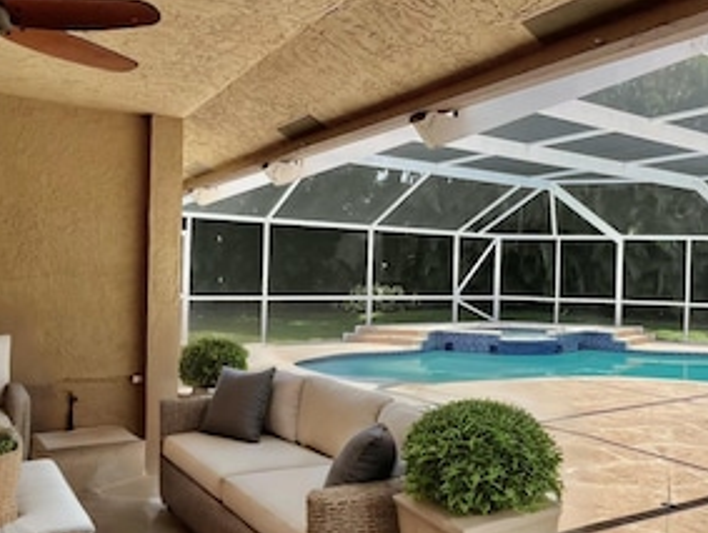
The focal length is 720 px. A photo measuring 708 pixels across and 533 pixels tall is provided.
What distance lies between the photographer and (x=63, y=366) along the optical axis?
19.4 ft

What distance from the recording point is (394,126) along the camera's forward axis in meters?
5.19

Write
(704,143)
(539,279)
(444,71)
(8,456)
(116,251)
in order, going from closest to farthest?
1. (8,456)
2. (444,71)
3. (116,251)
4. (704,143)
5. (539,279)

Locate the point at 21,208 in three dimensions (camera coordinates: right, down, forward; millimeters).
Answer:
(-2530, -438, 5807)

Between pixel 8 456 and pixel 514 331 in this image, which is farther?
pixel 514 331

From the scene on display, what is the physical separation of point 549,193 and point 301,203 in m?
6.02

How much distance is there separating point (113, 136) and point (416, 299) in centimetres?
1046

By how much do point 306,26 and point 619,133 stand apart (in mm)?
6331

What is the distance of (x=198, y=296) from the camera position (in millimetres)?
12712

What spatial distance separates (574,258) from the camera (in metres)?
16.6

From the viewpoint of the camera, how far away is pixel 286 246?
13.6 metres

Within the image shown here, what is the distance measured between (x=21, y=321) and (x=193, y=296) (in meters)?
6.87

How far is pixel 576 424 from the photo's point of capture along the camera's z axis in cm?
717

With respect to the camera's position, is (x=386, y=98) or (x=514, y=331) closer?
(x=386, y=98)

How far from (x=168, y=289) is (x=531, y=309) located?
12.3 m

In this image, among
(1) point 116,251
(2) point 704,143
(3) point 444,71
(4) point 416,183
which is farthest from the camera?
(4) point 416,183

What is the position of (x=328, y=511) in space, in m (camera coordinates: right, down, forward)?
(-0.08, 0.94, 2.76)

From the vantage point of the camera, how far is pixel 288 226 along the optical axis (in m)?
13.5

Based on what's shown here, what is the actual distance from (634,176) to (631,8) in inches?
397

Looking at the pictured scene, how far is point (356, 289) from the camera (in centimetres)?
1476

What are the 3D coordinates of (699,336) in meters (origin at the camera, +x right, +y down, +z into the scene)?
(7.29, 1.48, 14.50)

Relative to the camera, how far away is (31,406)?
5.65 meters

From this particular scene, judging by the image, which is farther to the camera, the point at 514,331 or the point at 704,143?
the point at 514,331
